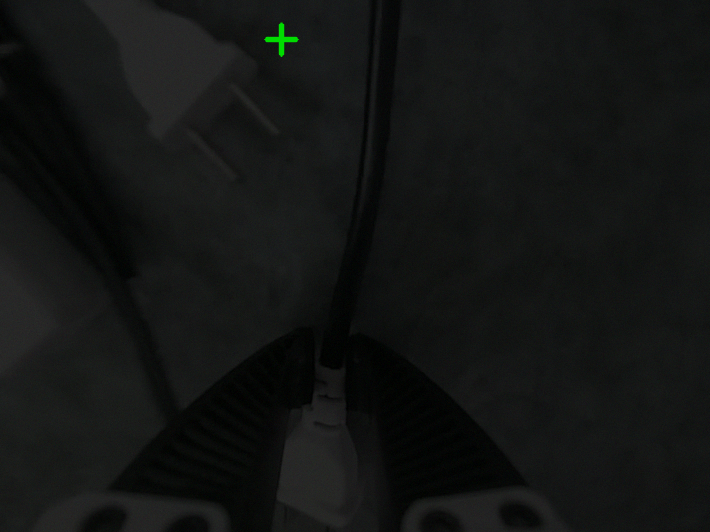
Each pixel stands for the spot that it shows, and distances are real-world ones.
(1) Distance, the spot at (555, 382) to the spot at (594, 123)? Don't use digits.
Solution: sixty-seven millimetres
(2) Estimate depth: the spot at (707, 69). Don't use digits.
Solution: one hundred twelve millimetres
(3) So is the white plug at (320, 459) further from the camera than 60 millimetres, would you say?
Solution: yes
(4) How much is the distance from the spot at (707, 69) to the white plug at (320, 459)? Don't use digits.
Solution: one hundred thirty millimetres
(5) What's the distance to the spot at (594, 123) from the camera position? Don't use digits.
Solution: one hundred sixteen millimetres
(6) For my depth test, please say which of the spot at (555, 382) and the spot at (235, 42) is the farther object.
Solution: the spot at (555, 382)
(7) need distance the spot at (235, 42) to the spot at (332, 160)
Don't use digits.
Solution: thirty-three millimetres
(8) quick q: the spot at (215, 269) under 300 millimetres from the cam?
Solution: yes
